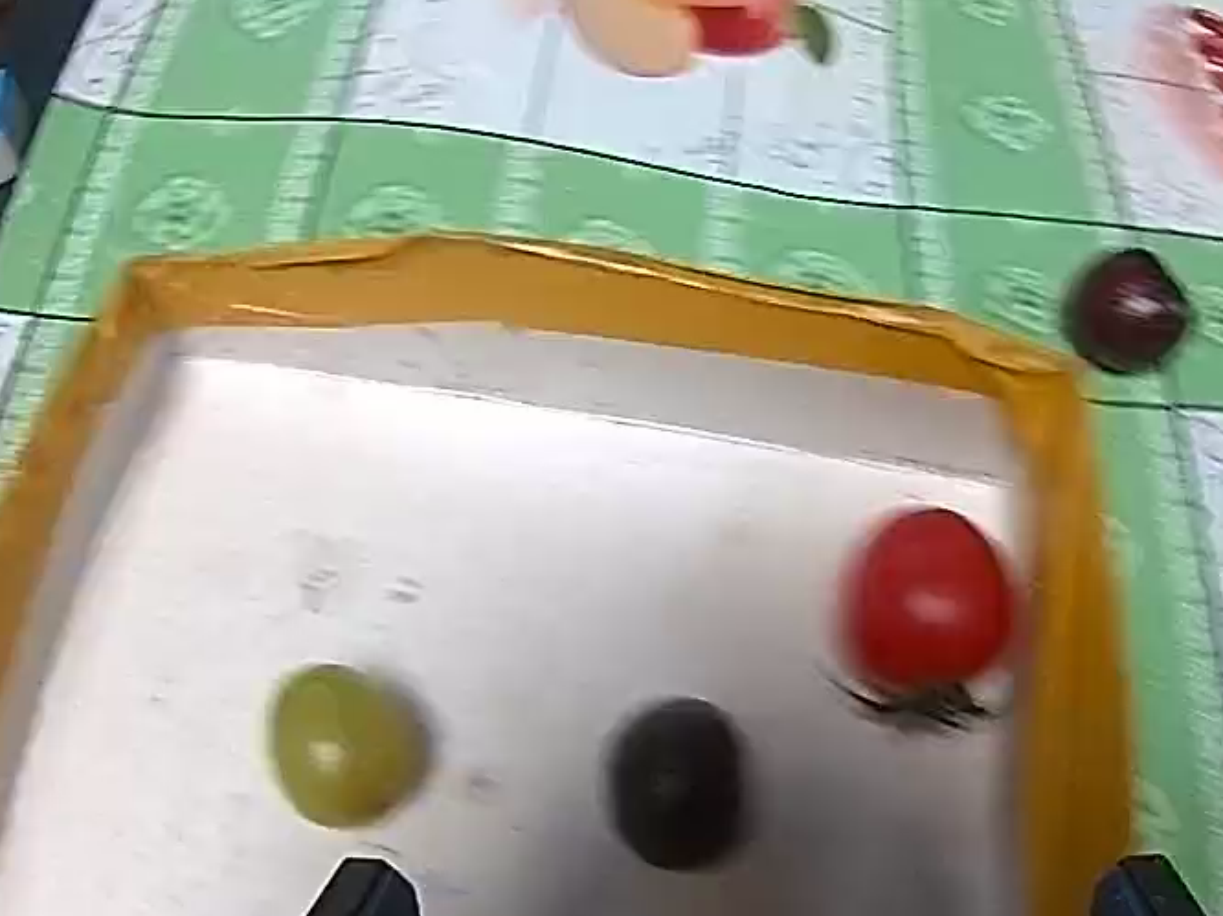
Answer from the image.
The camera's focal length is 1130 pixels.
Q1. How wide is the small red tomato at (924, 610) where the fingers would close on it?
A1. 1.2 inches

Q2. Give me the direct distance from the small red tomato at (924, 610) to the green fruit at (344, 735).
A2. 3.9 inches

